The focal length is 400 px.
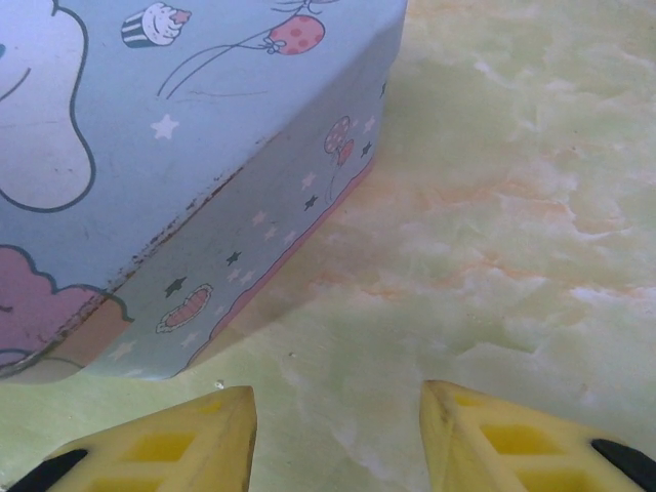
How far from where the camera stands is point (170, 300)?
96mm

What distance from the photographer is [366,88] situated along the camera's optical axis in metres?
0.11

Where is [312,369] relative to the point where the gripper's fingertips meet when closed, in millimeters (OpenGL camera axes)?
(-8, -6, -46)

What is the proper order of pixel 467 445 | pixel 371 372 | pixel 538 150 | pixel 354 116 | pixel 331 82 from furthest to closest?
pixel 538 150, pixel 371 372, pixel 354 116, pixel 331 82, pixel 467 445

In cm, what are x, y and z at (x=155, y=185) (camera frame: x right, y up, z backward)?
(-3.6, 1.2, -8.0)

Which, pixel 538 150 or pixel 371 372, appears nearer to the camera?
pixel 371 372

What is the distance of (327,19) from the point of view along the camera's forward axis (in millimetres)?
95

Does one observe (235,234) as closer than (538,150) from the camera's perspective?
Yes

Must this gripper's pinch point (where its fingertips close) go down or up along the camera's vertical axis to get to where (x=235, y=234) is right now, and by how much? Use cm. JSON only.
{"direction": "up", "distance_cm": 4.0}

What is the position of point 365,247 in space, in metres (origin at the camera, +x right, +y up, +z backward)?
(0.013, 0.000, -0.154)

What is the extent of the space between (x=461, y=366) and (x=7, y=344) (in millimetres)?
125

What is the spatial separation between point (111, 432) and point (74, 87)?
0.243 feet

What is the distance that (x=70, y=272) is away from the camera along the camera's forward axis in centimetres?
7.4

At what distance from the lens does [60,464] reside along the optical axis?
61 millimetres

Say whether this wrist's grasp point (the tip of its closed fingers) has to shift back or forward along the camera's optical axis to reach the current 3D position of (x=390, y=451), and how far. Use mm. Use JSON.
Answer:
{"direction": "forward", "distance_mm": 36}

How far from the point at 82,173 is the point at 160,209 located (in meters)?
0.02

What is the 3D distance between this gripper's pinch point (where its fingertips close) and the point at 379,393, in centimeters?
4.7

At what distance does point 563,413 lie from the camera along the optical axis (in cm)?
13.2

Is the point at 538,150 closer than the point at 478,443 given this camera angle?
No

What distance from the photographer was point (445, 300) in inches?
5.74

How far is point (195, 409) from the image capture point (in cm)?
7.8

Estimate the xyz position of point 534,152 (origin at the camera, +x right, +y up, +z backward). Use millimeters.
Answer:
(86, 40, -167)

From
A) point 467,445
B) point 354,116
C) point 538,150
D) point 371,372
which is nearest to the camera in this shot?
point 467,445

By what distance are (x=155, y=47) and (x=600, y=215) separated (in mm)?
165

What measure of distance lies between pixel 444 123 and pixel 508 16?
0.07 meters

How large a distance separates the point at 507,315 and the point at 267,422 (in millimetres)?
92

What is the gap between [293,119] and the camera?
8.6 centimetres
